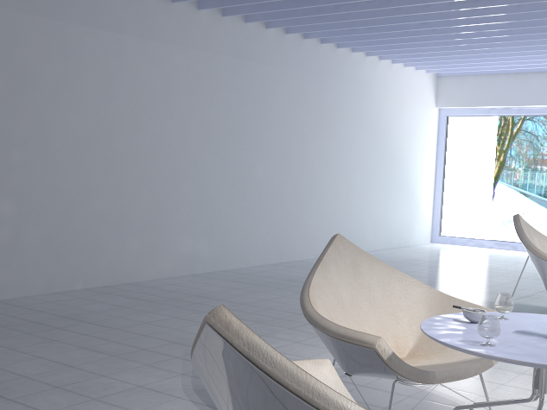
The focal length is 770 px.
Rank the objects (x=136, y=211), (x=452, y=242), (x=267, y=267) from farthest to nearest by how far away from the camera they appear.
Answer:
(x=452, y=242)
(x=267, y=267)
(x=136, y=211)

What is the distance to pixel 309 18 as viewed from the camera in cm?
766

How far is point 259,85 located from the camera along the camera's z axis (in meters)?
7.94

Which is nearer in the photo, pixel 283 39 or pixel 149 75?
pixel 149 75

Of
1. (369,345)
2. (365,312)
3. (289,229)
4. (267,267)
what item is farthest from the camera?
(289,229)

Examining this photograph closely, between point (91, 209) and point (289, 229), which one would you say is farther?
point (289, 229)

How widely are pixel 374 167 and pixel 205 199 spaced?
3.36 meters

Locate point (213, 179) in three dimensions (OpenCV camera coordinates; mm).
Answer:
(-579, -250, 7438)

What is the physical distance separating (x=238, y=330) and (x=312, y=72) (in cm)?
742

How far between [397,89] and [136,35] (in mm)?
4791

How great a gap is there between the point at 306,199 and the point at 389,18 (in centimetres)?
226

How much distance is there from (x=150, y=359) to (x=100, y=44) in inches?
123

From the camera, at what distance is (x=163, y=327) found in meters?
4.83

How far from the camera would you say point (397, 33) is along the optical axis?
27.1 feet

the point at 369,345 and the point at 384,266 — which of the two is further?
the point at 384,266

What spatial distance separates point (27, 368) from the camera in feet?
12.3

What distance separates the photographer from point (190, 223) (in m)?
7.20

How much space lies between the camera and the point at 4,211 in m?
5.54

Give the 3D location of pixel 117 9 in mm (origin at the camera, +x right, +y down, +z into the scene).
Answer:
(-1275, -1597, 6326)

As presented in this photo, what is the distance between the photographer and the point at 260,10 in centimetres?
714

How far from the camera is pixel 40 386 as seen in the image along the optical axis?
3.45 meters

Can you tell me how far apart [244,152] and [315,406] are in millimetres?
6425

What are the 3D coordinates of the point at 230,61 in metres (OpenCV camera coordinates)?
(-0.42, -1.39, 7.54)
